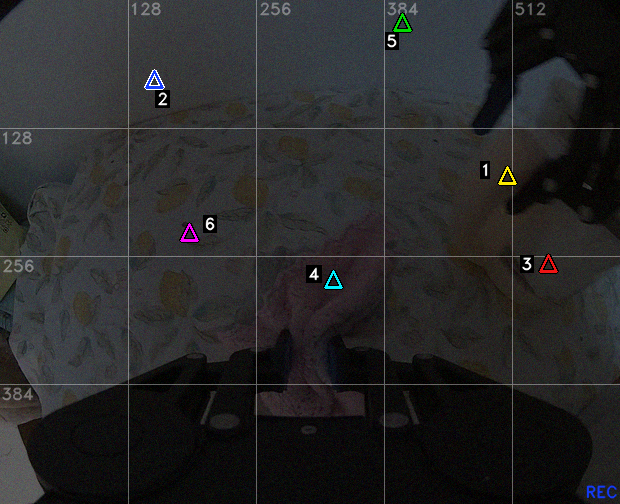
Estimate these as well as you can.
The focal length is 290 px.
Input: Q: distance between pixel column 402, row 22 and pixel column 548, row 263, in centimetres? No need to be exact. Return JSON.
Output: {"value_cm": 34}
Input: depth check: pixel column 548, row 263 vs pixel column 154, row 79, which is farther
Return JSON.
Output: {"value": "pixel column 154, row 79"}
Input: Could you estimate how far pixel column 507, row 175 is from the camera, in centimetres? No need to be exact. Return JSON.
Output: {"value_cm": 13}
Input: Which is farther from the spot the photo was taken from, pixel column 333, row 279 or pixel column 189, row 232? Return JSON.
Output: {"value": "pixel column 189, row 232"}
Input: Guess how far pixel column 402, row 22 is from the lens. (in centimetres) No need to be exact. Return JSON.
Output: {"value_cm": 27}
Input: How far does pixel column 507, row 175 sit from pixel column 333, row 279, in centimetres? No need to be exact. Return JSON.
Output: {"value_cm": 12}
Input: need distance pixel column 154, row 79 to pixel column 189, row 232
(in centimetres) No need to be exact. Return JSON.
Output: {"value_cm": 24}
